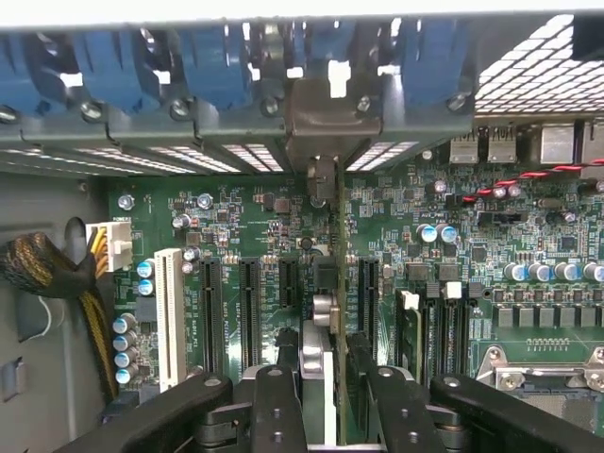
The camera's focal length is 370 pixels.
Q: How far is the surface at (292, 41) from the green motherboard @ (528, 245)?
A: I get 17.3 cm.
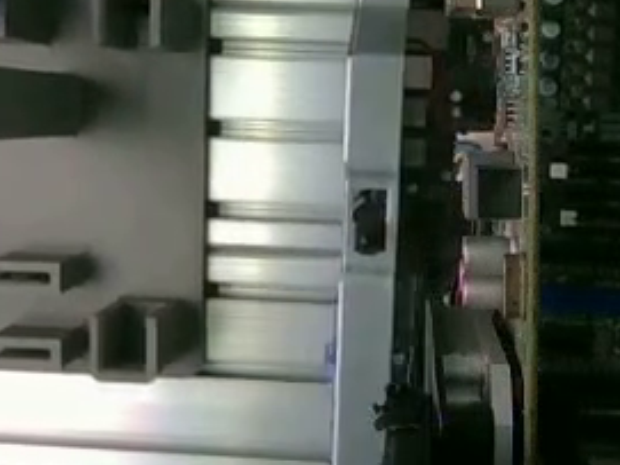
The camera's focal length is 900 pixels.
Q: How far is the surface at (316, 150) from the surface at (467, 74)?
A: I get 8.5 cm.
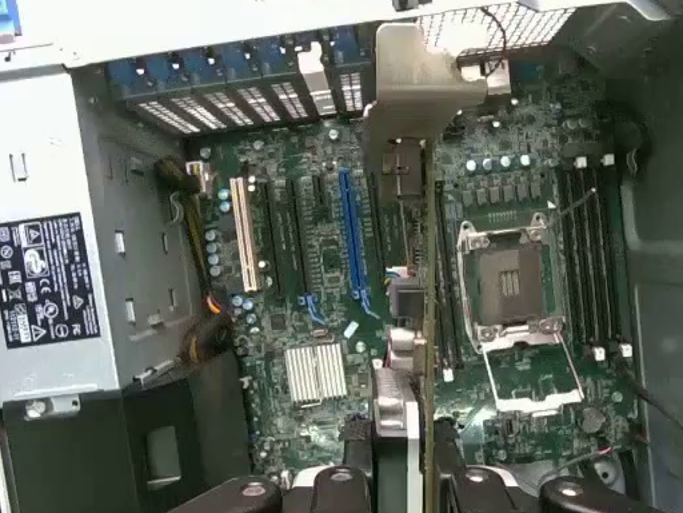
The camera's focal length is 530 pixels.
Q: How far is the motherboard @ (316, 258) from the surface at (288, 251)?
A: I get 2.2 cm.
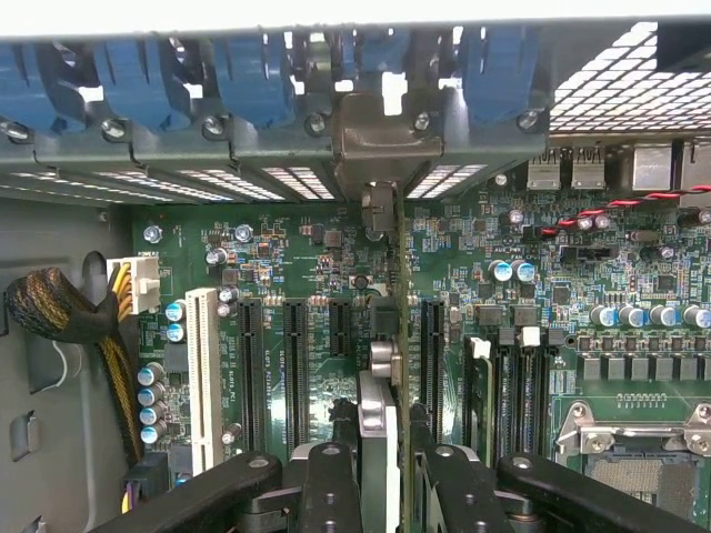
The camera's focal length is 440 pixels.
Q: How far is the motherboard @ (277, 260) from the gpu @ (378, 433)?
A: I get 9.8 cm.
